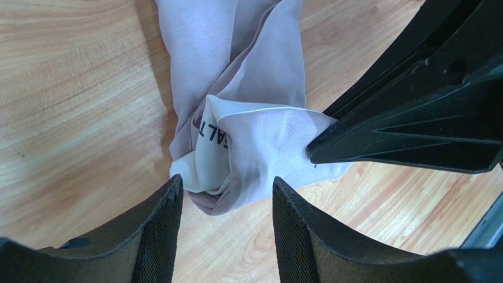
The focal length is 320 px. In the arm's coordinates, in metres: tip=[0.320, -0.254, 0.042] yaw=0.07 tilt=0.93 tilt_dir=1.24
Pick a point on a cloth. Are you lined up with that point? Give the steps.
Cloth: at (229, 4)
Going straight down, the gripper lands at: (227, 185)
Gap right in the image: about 0.007 m
Gap up in the image: about 0.089 m
Image right, in the arm's axes = (cos(yaw), sin(yaw)) = (cos(0.07), sin(0.07)) = (0.998, 0.070)
Image up, in the arm's axes = (-sin(yaw), cos(yaw)) = (-0.070, 0.998)
Move = gap right * image right + gap up * image up = 0.007 * (0.998, 0.070) + 0.089 * (-0.070, 0.998) = (0.001, 0.089) m
New position = tip + move = (0.320, -0.254) + (0.001, 0.089) = (0.321, -0.165) m
Distance to move = sqrt(0.001^2 + 0.089^2) = 0.089 m
Lined up (within 0.02 m)? 0.089 >= 0.02, so no
